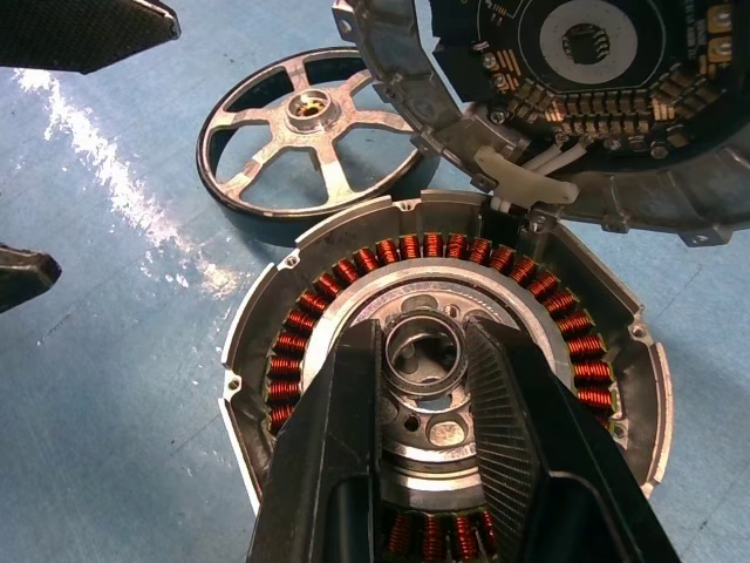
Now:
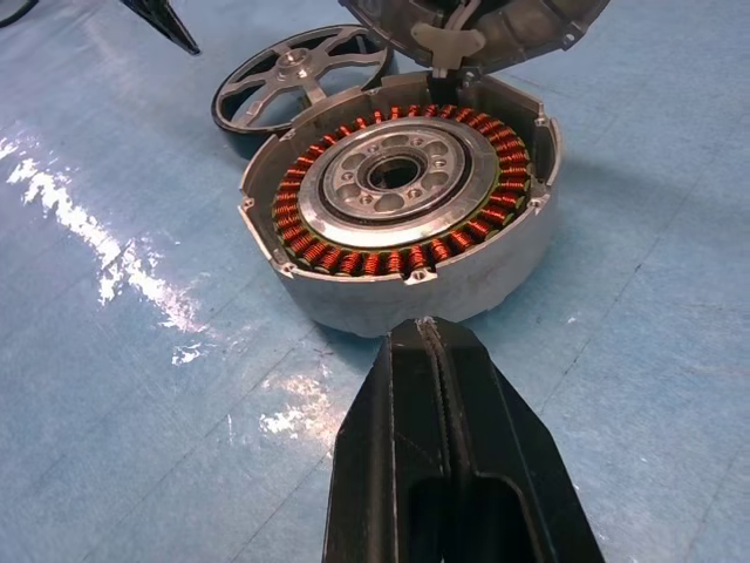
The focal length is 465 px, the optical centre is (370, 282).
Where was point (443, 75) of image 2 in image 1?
[505, 209]
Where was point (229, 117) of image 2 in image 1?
[215, 164]
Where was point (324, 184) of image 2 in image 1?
hidden
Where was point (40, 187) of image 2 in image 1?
out of view
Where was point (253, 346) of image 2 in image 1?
[222, 522]
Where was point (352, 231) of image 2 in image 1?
hidden
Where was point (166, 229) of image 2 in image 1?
[128, 299]
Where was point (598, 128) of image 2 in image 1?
[678, 280]
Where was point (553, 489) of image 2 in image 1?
on the gripper
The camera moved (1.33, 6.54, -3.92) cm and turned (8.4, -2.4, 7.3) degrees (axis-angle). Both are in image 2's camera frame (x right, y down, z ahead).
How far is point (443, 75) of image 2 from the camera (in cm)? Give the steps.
Same point in image 1: (505, 209)
Lens distortion: small
Corrected for the turn = (505, 209) rotated by (-8.4, 2.4, -7.3) degrees = (518, 259)
Parallax in y = 259 - 75 = 184 px
Pixels from centre = 259 - 282 = -23 px
Depth = (focal length * move down - pixels from centre * move ahead) / parallax = (465 * 6.54 - (-23) * (-3.92)) / 184 = (3041.1 - 90.16) / 184 = 2950.94 / 184 = 16.0 cm
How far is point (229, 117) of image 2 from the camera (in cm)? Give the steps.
Same point in image 1: (215, 164)
Lens distortion: small
Corrected for the turn = (215, 164) rotated by (-8.4, 2.4, -7.3) degrees = (231, 254)
Parallax in y = 254 - 117 = 137 px
Pixels from centre = 254 - 282 = -28 px
Depth = (focal length * move down - pixels from centre * move ahead) / parallax = (465 * 6.54 - (-28) * (-3.92)) / 137 = (3041.1 - 109.76) / 137 = 2931.34 / 137 = 21.4 cm
